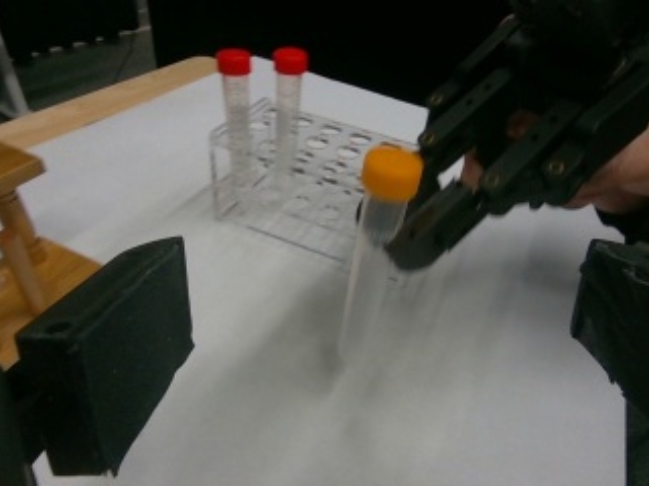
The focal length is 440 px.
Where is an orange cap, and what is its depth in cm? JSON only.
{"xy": [392, 167], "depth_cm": 14.8}
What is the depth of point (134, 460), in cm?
20.6
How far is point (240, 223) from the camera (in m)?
0.34
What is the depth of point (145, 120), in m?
0.46
